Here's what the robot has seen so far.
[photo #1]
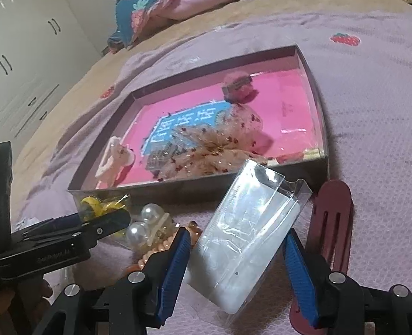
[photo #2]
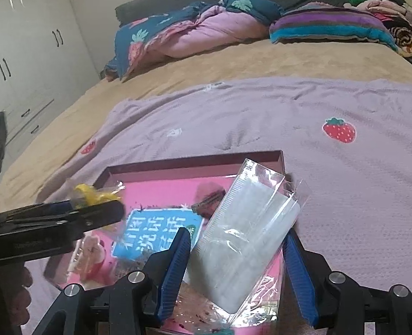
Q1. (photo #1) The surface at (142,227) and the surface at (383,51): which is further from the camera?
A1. the surface at (383,51)

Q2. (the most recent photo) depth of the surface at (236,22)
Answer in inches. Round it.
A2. 40in

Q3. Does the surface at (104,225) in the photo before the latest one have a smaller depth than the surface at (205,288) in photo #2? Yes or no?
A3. no

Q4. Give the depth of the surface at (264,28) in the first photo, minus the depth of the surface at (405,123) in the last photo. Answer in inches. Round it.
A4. 7in

